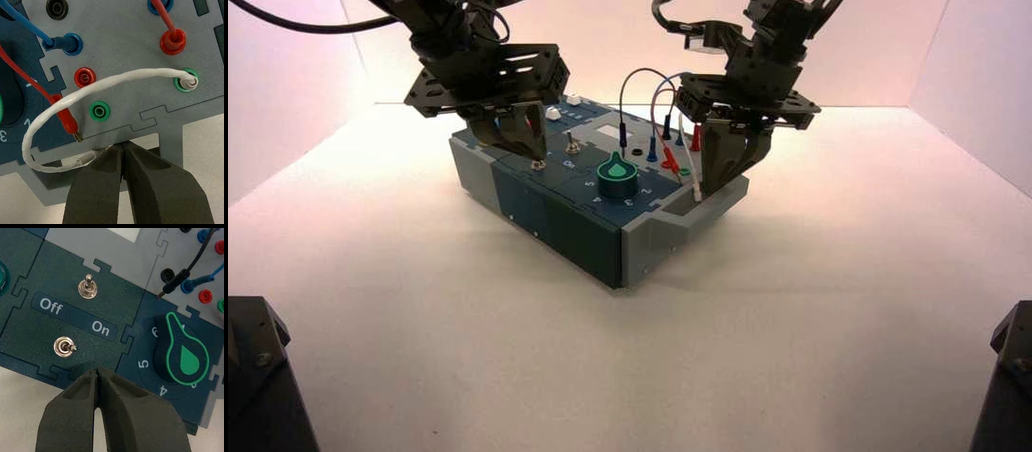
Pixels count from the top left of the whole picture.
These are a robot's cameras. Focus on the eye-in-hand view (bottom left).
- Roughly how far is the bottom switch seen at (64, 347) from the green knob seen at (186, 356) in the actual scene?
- The straight-line distance between the bottom switch seen at (64, 347) and the green knob seen at (186, 356) is 4.1 inches.
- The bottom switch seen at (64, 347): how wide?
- The estimated width of the bottom switch seen at (64, 347) is 0.7 inches.
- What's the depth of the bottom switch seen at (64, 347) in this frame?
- The bottom switch seen at (64, 347) appears at a camera distance of 6.6 inches.
